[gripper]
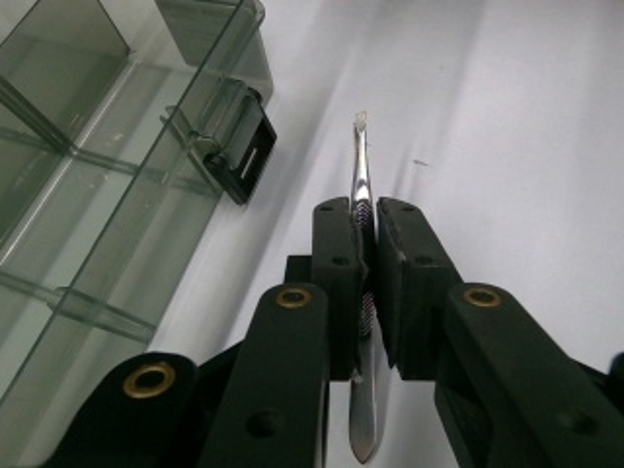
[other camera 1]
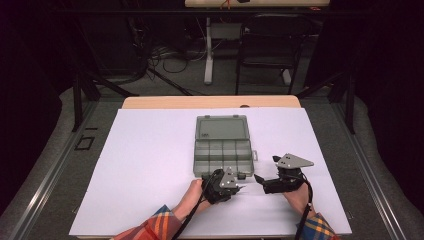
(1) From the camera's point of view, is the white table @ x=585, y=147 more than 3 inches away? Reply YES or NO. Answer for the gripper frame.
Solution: YES
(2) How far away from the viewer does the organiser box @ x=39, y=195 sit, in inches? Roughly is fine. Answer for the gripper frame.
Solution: about 6 inches
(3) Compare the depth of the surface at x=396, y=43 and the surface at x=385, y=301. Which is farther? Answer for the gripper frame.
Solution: the surface at x=396, y=43
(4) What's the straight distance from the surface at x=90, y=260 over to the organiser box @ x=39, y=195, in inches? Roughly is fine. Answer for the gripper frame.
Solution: about 3 inches
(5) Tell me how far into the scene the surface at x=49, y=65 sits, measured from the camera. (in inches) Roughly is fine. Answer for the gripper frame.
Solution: about 6 inches
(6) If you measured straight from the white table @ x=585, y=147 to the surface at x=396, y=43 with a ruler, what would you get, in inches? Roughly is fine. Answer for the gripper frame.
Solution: about 3 inches
